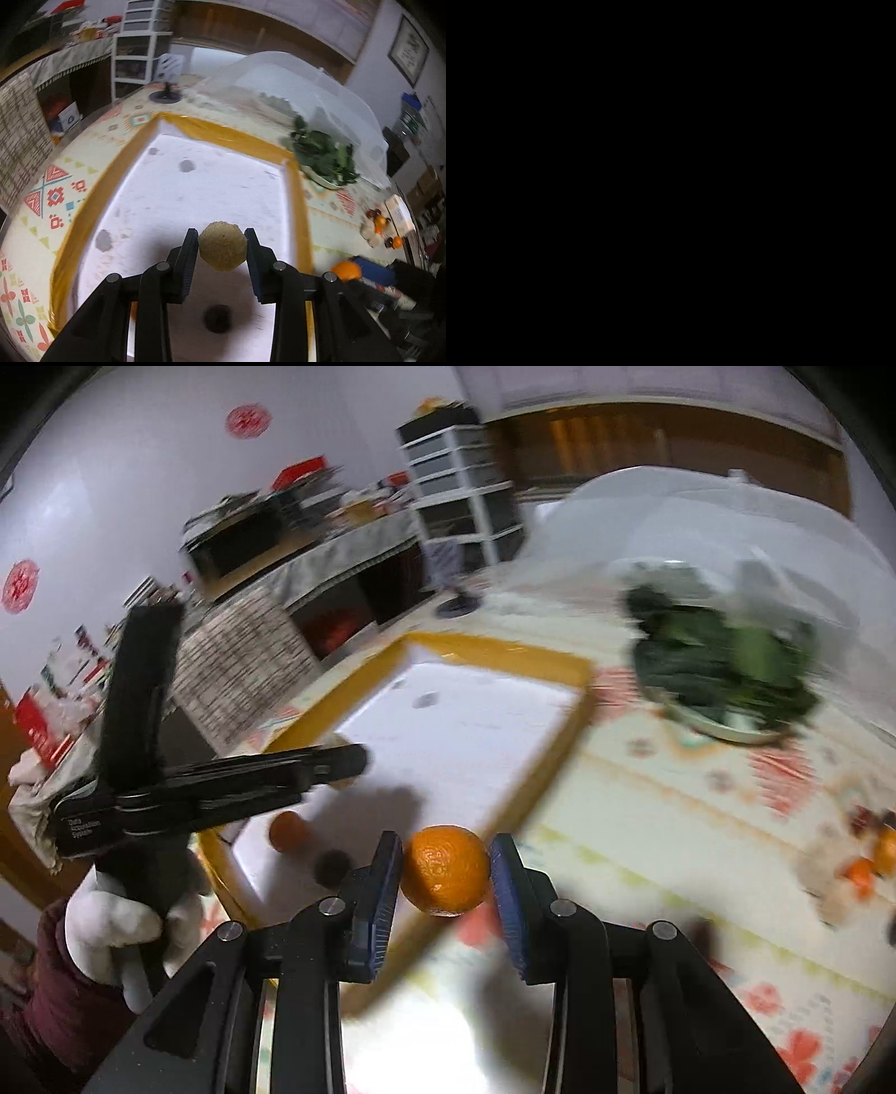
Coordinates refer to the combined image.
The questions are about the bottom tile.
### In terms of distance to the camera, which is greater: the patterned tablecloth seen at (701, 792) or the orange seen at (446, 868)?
patterned tablecloth

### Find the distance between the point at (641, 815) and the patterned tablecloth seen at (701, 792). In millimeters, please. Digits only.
52

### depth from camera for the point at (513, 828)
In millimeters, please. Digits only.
211

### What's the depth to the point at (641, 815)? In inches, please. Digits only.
7.8

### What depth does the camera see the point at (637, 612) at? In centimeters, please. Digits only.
26.1

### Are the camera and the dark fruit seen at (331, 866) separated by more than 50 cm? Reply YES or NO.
NO

